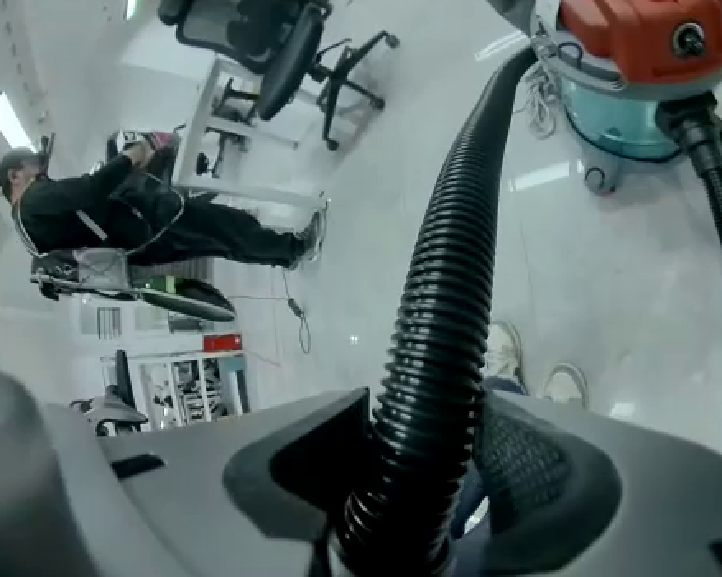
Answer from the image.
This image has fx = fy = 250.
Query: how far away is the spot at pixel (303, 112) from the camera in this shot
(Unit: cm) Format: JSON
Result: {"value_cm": 176.4}
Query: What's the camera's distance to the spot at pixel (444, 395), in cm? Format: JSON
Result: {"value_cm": 8.8}
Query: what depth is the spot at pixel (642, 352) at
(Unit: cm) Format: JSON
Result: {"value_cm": 31.3}
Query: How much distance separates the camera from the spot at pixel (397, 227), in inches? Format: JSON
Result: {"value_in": 36.0}
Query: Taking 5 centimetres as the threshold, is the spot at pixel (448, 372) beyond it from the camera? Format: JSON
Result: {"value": true}
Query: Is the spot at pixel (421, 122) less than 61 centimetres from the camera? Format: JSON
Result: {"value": false}
